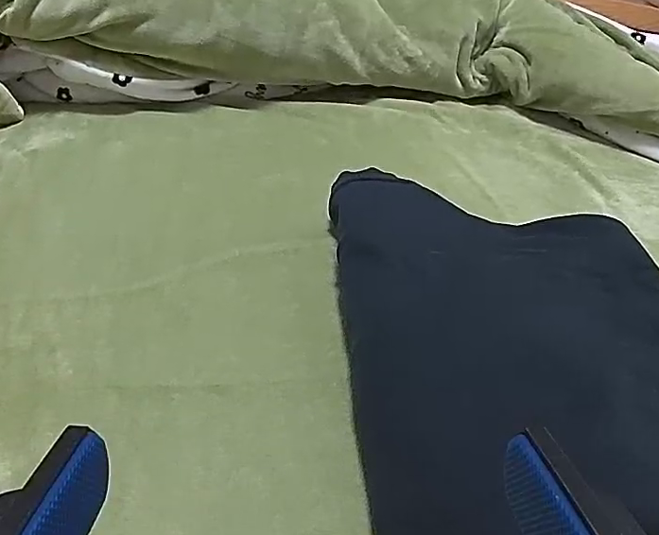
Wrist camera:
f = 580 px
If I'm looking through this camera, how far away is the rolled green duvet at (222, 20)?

659mm.

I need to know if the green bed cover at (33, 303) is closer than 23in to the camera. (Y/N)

Y.

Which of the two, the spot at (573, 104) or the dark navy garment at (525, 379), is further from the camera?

The spot at (573, 104).

